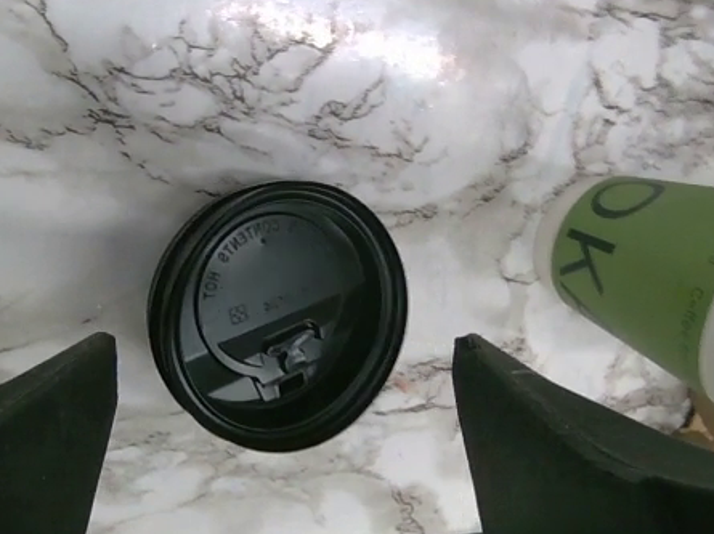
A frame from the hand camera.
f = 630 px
> Figure out the distance from the fingertips to the cup.
[1] 250 mm
[2] 407 mm
[3] 153 mm
[3] 153 mm
> Figure out the distance from the fingertips to the black plastic lid.
[1] 44 mm
[2] 76 mm
[2] 76 mm
